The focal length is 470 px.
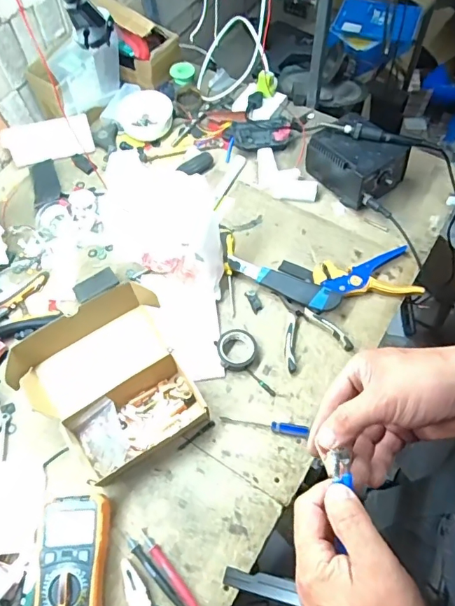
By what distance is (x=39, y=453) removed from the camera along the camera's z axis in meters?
0.679

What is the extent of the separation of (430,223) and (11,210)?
77.1cm

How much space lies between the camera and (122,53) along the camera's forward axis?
0.964 m

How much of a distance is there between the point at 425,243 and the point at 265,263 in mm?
274

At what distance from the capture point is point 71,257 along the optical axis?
0.825m

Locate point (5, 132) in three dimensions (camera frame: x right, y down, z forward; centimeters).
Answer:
(-43.6, -33.4, 92.1)

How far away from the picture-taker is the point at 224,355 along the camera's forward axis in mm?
704

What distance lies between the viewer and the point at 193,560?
0.600m

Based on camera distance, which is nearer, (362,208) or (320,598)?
(320,598)

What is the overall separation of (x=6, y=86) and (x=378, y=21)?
0.906 m

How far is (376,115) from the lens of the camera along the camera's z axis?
159.9cm

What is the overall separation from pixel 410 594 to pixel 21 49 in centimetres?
100.4

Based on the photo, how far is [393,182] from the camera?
32.36 inches

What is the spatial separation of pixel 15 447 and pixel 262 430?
14.21 inches

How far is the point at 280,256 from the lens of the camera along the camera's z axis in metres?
0.805

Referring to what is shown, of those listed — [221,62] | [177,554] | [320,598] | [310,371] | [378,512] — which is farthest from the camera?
[221,62]

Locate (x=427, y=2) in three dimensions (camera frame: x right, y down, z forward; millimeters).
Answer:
(556, -836, 1306)

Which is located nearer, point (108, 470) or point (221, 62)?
point (108, 470)

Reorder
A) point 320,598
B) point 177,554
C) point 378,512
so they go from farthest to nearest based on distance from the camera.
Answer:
point 177,554 > point 378,512 > point 320,598

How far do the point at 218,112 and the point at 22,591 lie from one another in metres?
0.864

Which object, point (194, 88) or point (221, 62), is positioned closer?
point (194, 88)

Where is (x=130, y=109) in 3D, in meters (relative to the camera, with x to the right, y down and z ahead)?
(-0.198, -0.396, 0.961)

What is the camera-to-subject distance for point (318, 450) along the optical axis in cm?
38.1
